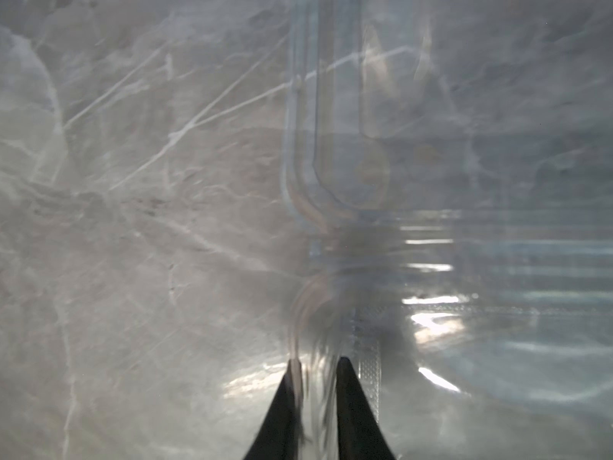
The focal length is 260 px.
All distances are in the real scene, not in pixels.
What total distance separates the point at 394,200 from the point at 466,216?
30 millimetres

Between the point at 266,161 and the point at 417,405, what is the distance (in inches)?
4.94

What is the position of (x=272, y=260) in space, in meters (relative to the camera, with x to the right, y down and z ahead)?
(-0.016, 0.014, 0.124)

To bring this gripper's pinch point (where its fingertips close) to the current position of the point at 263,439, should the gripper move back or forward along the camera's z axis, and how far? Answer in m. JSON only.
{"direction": "back", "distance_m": 0.033}

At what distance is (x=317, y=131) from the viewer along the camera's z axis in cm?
11.5

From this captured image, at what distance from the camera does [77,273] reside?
0.147m

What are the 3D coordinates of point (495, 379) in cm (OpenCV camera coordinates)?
(8.2, 6.0, 10.9)

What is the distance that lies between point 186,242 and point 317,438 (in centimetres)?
11.0

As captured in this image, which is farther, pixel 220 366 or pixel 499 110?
pixel 220 366

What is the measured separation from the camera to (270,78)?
0.117 metres

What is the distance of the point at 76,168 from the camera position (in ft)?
0.463

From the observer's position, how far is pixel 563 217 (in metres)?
0.099

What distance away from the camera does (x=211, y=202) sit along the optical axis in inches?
5.03

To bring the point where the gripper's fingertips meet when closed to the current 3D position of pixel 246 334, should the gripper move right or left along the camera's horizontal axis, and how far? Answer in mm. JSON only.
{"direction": "left", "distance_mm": 35}

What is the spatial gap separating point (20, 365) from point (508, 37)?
0.292 m

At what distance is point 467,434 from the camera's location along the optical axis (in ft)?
0.373

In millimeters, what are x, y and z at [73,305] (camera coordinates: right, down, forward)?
(-127, 39, 149)

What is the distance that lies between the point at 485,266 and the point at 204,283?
130 mm

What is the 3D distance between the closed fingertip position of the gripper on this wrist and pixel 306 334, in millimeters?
28

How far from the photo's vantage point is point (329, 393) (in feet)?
0.410

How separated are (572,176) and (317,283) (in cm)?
11.2

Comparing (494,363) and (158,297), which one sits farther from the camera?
(158,297)

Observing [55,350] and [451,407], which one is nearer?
[451,407]

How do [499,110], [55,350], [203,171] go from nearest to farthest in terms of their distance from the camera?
1. [499,110]
2. [203,171]
3. [55,350]

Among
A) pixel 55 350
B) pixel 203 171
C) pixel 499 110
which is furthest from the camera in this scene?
pixel 55 350

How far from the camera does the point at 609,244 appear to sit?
0.316 ft

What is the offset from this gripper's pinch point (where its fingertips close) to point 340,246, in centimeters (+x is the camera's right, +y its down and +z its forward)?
(1.0, -4.2, 2.1)
